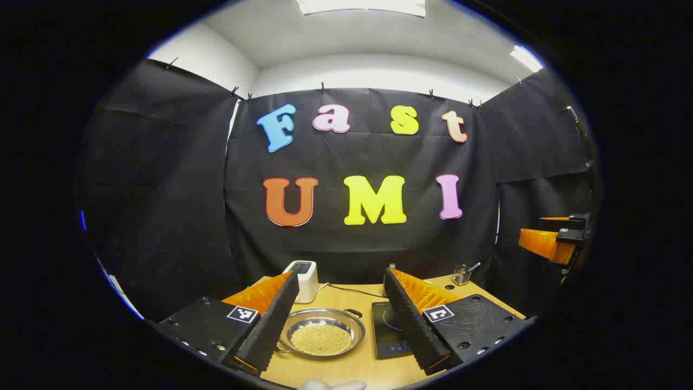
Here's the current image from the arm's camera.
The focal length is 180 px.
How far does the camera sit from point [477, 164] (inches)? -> 33.6 in
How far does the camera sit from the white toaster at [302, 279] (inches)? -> 22.2 in
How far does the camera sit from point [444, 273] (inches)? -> 32.1 in
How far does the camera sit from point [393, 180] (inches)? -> 35.9 in
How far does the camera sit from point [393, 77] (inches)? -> 38.9 in
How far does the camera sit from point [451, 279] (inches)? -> 25.4 in
